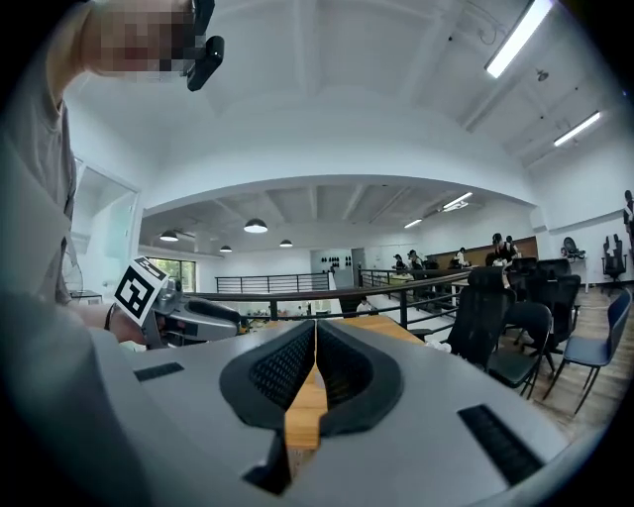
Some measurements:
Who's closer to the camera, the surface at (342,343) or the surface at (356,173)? the surface at (342,343)
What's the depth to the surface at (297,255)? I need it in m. 6.21 m
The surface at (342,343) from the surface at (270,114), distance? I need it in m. 2.42 m
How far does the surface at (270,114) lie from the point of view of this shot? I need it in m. 1.52 m
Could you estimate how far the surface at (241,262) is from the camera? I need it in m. 6.06 m
